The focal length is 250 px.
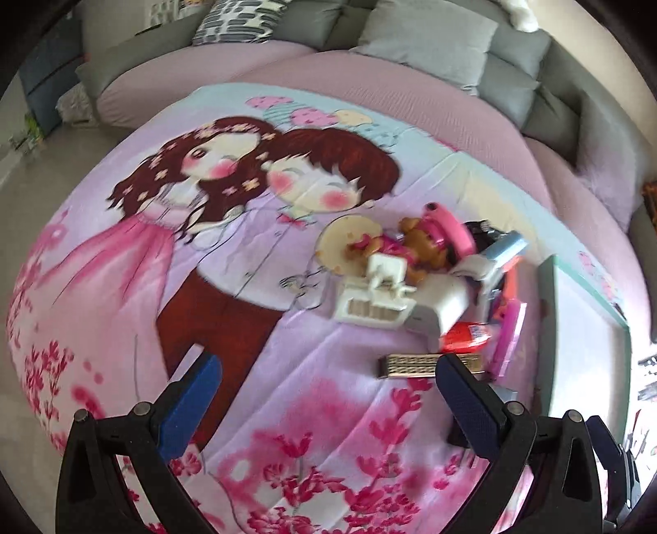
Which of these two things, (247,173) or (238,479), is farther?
(247,173)

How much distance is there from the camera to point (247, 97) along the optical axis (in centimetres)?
30.4

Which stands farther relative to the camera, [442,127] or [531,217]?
[442,127]

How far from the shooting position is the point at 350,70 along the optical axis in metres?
0.432

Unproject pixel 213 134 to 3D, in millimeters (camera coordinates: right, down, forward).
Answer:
(-139, -182, 247)

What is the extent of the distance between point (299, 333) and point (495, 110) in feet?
2.965

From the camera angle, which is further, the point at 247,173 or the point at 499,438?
the point at 247,173

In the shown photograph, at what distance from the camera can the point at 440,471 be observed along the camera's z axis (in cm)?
13.7

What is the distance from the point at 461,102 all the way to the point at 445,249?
1.823 ft

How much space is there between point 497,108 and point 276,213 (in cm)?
90.8

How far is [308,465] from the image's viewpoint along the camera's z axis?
133 millimetres

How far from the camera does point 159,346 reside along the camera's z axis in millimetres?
150

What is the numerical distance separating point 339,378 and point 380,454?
2.50 inches

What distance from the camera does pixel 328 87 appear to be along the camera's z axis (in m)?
0.376

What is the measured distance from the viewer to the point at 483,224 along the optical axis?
0.202 m

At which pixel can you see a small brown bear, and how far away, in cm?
(423, 242), 18.4 cm

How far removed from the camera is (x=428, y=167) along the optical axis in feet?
0.890

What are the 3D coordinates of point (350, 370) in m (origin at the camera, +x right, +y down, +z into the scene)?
(0.016, 0.060, 0.165)

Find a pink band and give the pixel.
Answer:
(452,226)
